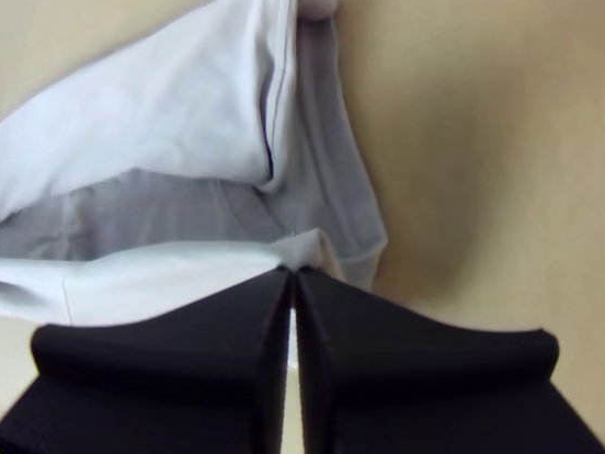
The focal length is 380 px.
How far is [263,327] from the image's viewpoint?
60 mm

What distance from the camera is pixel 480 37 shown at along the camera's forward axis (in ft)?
0.609

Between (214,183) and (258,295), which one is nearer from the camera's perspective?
(258,295)

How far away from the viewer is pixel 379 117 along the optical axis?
0.207 metres

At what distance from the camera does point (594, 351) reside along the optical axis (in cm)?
18.8

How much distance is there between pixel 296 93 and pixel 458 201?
0.364ft

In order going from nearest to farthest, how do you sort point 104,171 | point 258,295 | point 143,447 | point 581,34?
point 143,447
point 258,295
point 581,34
point 104,171

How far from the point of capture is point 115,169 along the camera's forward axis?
0.775 ft

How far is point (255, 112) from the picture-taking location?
0.197m

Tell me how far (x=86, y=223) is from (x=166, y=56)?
13.6 cm

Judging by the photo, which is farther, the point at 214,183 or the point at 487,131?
the point at 214,183

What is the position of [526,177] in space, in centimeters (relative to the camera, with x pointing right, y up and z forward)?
(13.1, 2.5, 19.0)

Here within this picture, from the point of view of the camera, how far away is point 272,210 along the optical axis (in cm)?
21.4

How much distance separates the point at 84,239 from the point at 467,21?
0.301 metres

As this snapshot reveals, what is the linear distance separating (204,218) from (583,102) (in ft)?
0.806

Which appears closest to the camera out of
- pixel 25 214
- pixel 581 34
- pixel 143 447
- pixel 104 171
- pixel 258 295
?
pixel 143 447

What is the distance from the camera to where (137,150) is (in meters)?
0.227

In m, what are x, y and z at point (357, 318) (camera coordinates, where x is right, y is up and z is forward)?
(0.010, -0.016, 0.064)

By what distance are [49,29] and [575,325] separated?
49.7cm

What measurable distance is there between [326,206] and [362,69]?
3.30 inches

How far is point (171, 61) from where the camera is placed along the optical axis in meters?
0.205

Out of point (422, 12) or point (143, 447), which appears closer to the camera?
point (143, 447)

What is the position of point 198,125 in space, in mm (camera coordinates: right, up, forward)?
(-61, 59, 211)
